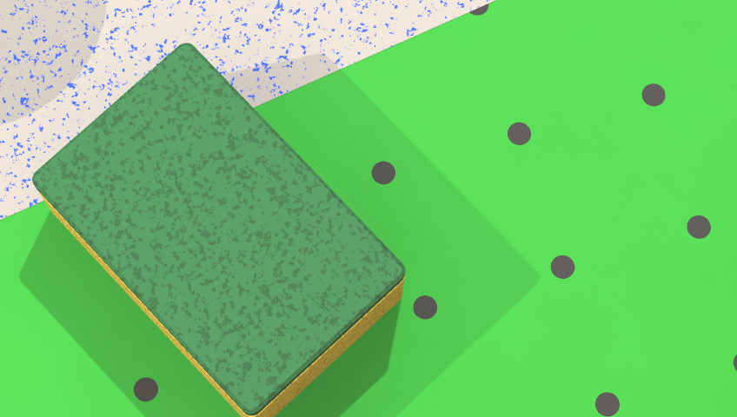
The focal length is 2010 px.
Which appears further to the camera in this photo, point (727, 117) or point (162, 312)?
point (727, 117)

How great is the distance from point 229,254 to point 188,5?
9.4cm

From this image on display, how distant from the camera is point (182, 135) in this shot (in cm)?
55.5

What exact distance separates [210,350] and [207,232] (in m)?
0.033

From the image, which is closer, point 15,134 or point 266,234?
point 266,234

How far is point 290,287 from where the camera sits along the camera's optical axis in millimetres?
546

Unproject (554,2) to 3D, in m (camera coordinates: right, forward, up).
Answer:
(0.056, 0.605, 0.062)

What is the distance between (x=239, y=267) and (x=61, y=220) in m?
0.061

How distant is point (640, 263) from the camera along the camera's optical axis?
0.587 m

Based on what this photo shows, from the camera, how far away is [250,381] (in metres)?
0.540

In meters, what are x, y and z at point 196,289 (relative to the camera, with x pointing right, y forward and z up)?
(-0.047, 0.546, -0.022)

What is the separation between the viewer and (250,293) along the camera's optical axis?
546mm

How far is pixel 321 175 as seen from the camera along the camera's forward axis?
1.944 feet

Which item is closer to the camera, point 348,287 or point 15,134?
point 348,287

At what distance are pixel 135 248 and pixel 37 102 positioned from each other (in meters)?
0.073

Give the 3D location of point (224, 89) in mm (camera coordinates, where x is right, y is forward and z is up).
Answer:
(-40, 558, 33)

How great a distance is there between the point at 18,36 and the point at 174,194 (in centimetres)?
8.6

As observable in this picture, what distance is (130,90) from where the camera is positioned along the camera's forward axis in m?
0.558

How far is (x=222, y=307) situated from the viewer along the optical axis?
0.545 metres

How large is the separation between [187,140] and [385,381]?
0.300ft

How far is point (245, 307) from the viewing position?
54.5 centimetres
